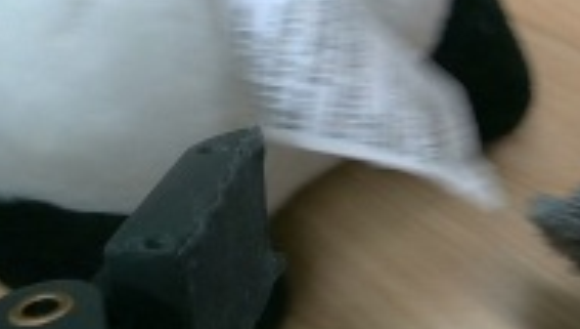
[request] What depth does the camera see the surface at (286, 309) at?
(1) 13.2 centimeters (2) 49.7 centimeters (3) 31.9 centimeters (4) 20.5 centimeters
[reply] 4
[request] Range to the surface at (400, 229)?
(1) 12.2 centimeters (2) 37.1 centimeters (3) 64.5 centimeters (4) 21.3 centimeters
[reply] 4
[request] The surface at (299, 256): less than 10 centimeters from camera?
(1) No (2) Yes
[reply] 1
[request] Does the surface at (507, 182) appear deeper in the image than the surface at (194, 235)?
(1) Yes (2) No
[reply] 1
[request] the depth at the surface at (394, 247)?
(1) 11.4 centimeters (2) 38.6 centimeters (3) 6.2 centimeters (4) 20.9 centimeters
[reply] 4
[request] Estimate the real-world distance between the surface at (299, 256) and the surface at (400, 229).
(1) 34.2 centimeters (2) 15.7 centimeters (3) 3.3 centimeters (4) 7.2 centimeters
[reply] 3
